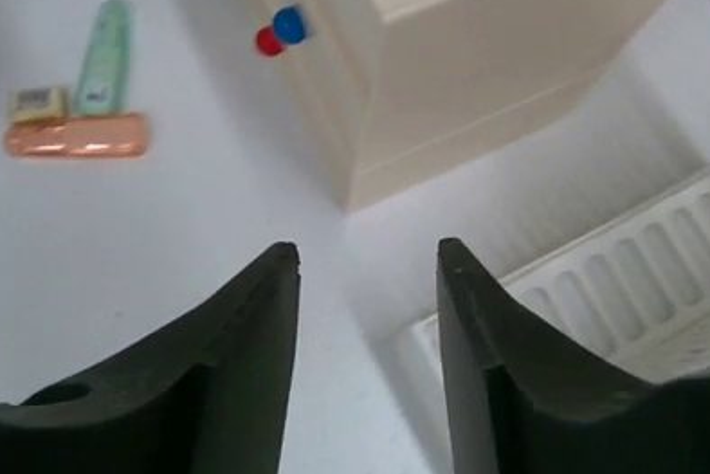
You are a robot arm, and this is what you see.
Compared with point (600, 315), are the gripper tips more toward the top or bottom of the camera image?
Top
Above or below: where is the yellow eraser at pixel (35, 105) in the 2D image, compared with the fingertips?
Above
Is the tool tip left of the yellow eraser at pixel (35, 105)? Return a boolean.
False
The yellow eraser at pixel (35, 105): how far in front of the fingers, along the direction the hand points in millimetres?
232
